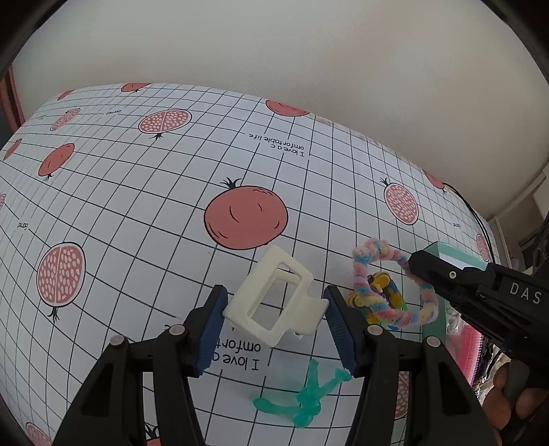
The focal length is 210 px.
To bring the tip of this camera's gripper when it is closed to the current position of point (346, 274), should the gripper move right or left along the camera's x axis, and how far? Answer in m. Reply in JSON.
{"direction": "right", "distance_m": 0.061}

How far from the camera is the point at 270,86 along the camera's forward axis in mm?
320

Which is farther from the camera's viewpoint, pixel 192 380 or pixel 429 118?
pixel 429 118

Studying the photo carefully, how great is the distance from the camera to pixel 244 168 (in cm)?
20.0

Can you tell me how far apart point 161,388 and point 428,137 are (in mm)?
504

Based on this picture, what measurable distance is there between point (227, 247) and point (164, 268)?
0.168 ft

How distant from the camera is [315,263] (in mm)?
168

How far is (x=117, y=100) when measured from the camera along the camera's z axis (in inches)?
8.96

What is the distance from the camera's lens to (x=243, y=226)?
17.0 centimetres

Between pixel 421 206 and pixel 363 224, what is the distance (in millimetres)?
134

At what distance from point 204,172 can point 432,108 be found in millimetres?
414

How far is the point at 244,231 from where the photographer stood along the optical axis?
6.61 inches

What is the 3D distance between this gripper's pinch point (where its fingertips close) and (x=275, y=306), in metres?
0.021

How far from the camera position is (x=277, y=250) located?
0.122 m

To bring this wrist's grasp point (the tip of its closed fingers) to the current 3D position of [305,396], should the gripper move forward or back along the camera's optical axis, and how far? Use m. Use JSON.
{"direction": "back", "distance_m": 0.026}

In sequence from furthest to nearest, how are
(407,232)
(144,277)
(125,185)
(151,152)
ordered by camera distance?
(407,232) > (151,152) > (125,185) > (144,277)

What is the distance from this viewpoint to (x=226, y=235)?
16.2 centimetres

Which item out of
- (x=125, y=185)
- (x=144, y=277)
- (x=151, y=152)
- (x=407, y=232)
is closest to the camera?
(x=144, y=277)

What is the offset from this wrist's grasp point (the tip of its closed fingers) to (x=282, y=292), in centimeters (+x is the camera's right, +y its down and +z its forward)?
(0.7, 0.6, 2.1)

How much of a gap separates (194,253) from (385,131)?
40.3cm

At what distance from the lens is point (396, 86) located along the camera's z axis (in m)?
0.255

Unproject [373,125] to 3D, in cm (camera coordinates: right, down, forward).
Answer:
(19.4, -21.6, 33.5)

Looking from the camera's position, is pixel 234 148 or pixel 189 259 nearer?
pixel 189 259

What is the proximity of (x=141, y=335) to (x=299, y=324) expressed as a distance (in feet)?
0.351

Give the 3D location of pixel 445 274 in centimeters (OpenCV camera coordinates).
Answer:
(11.3, 2.5, 10.3)

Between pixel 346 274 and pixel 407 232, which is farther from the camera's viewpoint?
pixel 407 232

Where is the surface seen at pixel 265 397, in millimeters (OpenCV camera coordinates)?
(-6, 108, 112)
